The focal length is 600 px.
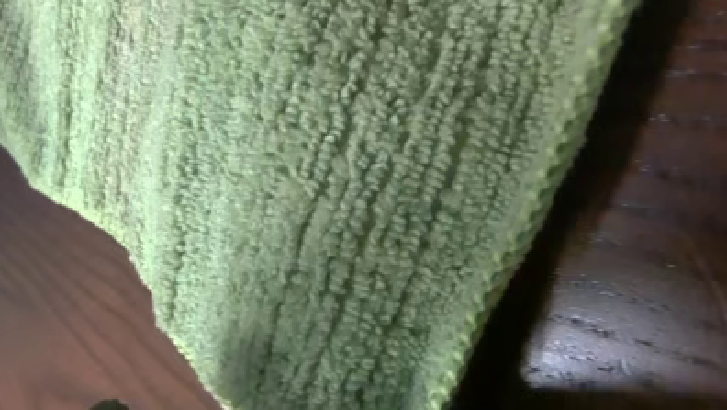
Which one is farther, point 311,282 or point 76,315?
point 76,315

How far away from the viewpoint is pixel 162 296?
11.9 cm

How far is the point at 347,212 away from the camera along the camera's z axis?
8.9cm

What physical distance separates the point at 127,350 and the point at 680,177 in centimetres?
14.6

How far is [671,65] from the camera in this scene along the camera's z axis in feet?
0.24

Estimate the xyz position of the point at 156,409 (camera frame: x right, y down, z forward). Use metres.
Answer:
(-0.057, 0.056, 0.155)

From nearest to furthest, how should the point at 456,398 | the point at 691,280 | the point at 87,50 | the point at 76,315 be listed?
the point at 691,280 → the point at 456,398 → the point at 87,50 → the point at 76,315

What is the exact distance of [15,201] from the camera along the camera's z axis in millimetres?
222

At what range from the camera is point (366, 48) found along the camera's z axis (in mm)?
85

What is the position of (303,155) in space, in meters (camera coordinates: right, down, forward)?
(-0.009, -0.008, 0.092)

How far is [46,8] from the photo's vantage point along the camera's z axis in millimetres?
182

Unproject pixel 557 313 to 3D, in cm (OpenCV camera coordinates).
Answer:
(2.5, 1.4, 8.3)

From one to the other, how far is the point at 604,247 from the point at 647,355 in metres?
0.01

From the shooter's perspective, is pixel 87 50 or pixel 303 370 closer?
pixel 303 370

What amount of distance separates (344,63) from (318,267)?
31 millimetres

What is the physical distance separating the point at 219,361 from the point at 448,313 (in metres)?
0.05

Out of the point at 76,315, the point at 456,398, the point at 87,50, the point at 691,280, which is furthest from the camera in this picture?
the point at 76,315

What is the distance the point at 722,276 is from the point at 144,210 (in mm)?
112

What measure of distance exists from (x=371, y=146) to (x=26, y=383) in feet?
0.71

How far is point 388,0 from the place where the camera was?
8.4 centimetres

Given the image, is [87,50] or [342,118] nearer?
[342,118]

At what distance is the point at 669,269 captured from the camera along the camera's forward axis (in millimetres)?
74

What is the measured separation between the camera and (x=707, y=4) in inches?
2.77
